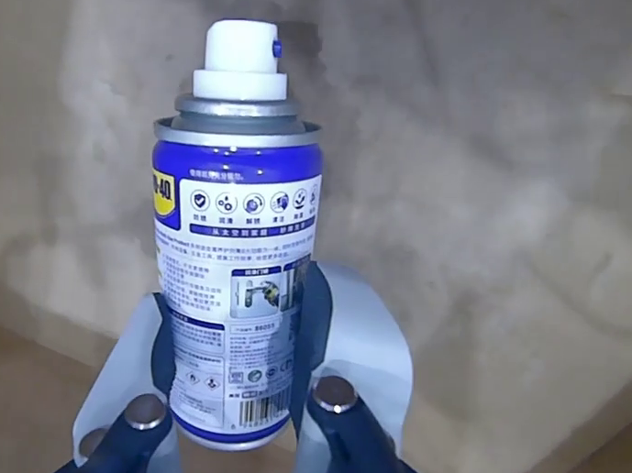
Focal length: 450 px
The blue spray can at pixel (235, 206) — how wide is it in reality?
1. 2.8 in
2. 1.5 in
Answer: 2
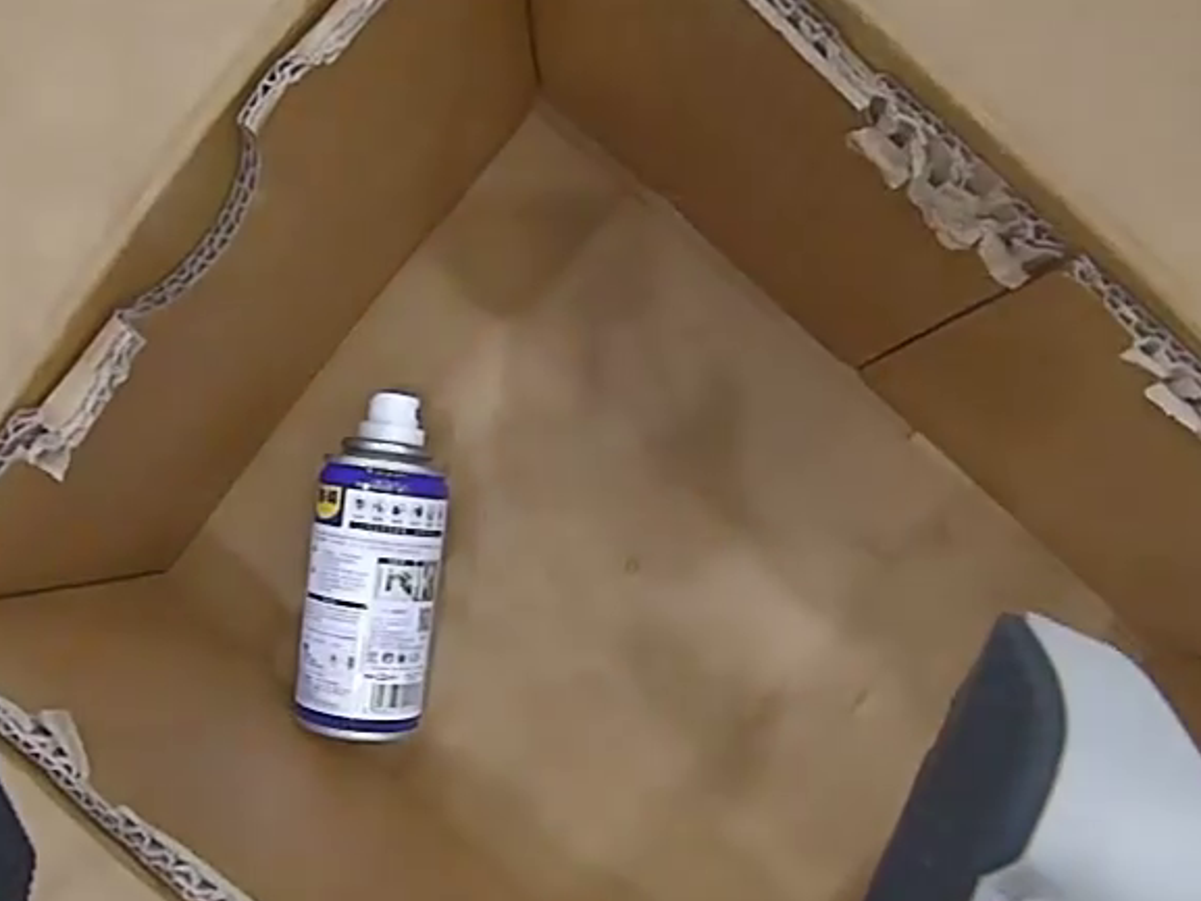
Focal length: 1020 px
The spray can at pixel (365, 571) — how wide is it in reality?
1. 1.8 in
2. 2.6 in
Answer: 1
